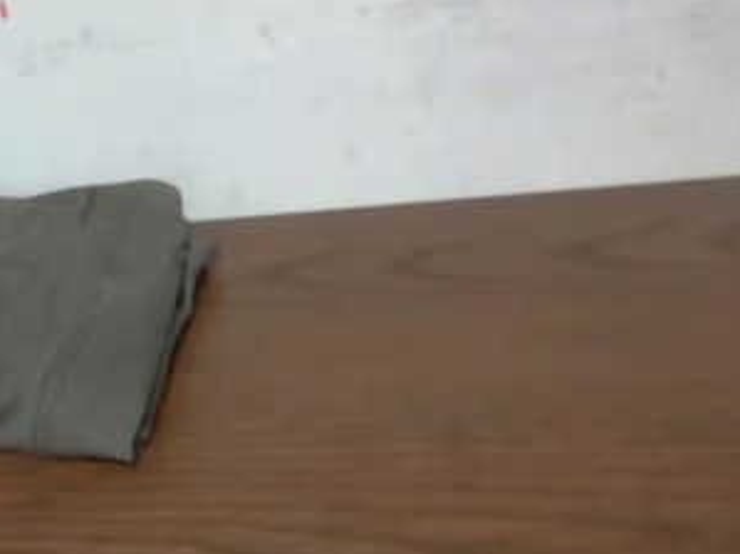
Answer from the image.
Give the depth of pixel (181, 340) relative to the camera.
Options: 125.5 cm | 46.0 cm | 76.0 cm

46.0 cm

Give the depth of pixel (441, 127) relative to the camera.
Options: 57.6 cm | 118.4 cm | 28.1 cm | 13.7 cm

57.6 cm

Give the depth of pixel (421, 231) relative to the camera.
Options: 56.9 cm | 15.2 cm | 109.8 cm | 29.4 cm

56.9 cm

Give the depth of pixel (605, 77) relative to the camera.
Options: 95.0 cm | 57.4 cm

57.4 cm

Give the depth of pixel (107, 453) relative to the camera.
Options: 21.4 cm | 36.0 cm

36.0 cm

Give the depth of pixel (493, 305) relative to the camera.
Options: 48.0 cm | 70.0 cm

48.0 cm

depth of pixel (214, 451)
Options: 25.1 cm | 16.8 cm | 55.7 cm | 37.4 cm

37.4 cm

